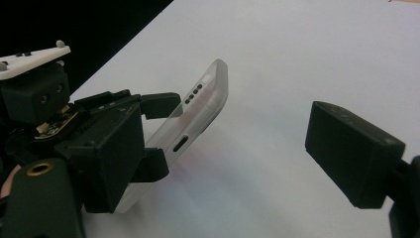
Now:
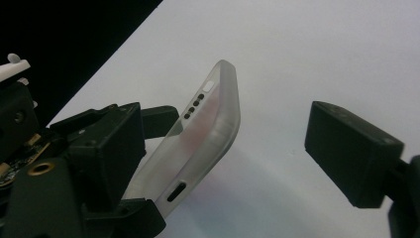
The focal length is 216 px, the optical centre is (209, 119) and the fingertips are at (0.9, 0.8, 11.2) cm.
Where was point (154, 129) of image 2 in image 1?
[159, 110]
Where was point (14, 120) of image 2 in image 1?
[56, 91]
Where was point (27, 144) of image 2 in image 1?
[59, 112]
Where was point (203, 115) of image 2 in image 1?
[200, 101]
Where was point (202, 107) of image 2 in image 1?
[200, 95]
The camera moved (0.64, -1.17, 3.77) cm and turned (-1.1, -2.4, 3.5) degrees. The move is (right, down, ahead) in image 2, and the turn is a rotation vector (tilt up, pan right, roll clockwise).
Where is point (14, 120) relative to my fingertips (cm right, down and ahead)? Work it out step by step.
Match in image 1: (56, 91)
Lens distortion: small
With the camera's turn undone = (56, 91) rotated by (1.1, 2.4, -3.5) degrees = (67, 97)
Disparity in x = 67 - 14 = 53 px
Pixels from centre = 67 - 209 = -142 px
Depth = (focal length * move right - pixels from centre * move ahead) / disparity = (216 * 0.64 - (-142) * 3.77) / 53 = (138.24 - (-535.34)) / 53 = 673.58 / 53 = 12.7 cm
Right of the camera = (x - centre x) * depth / focal length = (14 - 209) * 12.7 / 216 = -11.5 cm
Down from the camera = (y - centre y) * depth / focal length = (120 - 119) * 12.7 / 216 = 0.1 cm
Offset = (right, down, depth) - fingertips = (-11.5, 0.1, 12.7) - (0.9, 0.8, 11.2) = (-12.4, -0.7, 1.5) cm
Would closing now pinch that exact spot? no
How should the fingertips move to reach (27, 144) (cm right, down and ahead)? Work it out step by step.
Match in image 1: (59, 112)
Lens distortion: small
With the camera's turn undone = (59, 112) rotated by (1.1, 2.4, -3.5) degrees = (72, 117)
Disparity in x = 72 - 27 = 45 px
Pixels from centre = 72 - 209 = -137 px
Depth = (focal length * move right - pixels from centre * move ahead) / disparity = (216 * 0.64 - (-137) * 3.77) / 45 = (138.24 - (-516.49)) / 45 = 654.73 / 45 = 14.5 cm
Right of the camera: about -12.4 cm
Down from the camera: about 1.7 cm
Offset = (right, down, depth) - fingertips = (-12.4, 1.7, 14.5) - (0.9, 0.8, 11.2) = (-13.3, 0.9, 3.3) cm
Would closing now pinch that exact spot? no
